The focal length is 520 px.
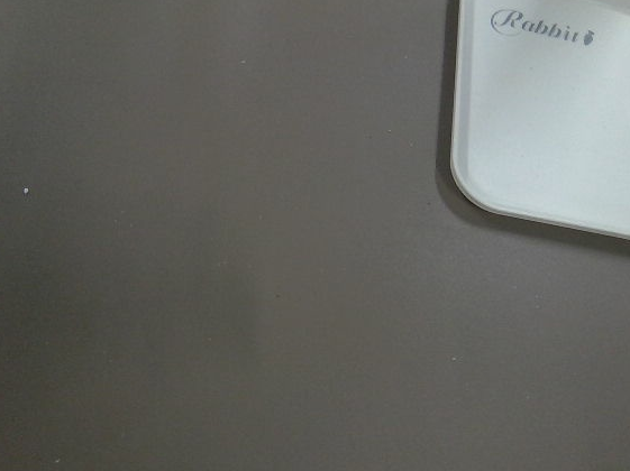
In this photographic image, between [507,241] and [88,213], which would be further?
[507,241]

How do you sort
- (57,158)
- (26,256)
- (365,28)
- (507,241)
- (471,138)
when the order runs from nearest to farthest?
(26,256) < (57,158) < (507,241) < (471,138) < (365,28)

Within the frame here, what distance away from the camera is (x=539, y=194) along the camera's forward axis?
353 mm

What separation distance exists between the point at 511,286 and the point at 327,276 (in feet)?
0.388

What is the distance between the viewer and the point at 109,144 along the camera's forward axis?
0.324 m

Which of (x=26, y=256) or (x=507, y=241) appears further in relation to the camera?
(x=507, y=241)

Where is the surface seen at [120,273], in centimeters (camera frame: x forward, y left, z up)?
(29.6, 10.9, -2.1)

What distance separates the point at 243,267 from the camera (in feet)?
1.009

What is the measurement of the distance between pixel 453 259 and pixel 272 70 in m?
0.177

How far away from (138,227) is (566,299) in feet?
0.880

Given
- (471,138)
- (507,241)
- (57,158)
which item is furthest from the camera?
(471,138)

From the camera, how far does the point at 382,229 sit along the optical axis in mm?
329

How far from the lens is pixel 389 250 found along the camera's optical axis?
32.5cm

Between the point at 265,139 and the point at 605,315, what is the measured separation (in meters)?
0.247

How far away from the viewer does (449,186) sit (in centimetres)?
34.8

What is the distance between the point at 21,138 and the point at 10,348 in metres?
0.125

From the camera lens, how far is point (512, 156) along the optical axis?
362 millimetres

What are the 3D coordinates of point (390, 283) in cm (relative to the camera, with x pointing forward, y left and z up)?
(31.7, -4.6, -2.9)

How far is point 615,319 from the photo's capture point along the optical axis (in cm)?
33.0

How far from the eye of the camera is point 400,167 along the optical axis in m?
0.347

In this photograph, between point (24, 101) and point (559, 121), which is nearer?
point (24, 101)

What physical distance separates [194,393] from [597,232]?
0.277 m

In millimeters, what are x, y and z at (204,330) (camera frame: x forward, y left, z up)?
(292, 61, -53)
